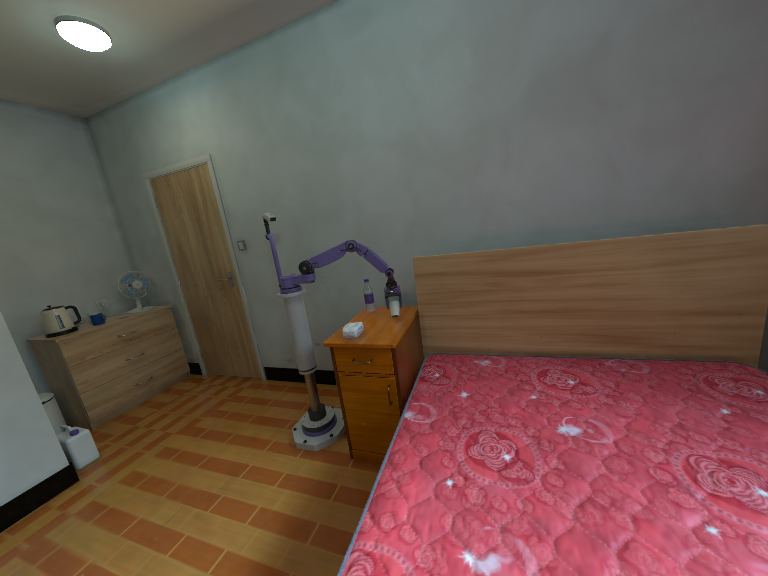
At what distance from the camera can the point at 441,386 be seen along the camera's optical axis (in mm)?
1438

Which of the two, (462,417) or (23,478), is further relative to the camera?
(23,478)

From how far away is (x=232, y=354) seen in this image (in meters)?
2.807

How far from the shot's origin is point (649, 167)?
143.7cm

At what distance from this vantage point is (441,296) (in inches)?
67.85

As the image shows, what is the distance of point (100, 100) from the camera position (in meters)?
2.407

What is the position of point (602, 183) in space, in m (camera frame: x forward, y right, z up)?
(1.515, 1.179, 0.564)

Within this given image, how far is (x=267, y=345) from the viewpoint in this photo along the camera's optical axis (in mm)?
2617

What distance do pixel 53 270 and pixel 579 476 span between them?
151.29 inches

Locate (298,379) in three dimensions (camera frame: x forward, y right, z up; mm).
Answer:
(2583, -786, -842)

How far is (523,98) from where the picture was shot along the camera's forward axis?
153.5cm

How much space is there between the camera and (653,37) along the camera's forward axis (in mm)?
1319

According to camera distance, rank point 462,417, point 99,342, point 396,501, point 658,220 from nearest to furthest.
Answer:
point 396,501
point 462,417
point 658,220
point 99,342

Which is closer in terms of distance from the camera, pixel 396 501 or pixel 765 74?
pixel 396 501

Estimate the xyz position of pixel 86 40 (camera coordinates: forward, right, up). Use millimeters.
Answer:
(1655, -1753, 1459)

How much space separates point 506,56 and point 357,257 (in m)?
1.455

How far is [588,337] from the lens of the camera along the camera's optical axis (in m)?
1.515

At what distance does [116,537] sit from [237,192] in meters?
2.207

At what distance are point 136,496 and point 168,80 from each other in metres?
2.936

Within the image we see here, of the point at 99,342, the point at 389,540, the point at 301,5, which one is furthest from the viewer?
the point at 99,342

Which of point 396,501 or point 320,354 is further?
point 320,354

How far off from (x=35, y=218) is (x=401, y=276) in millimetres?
3071

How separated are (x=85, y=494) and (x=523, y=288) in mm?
2809
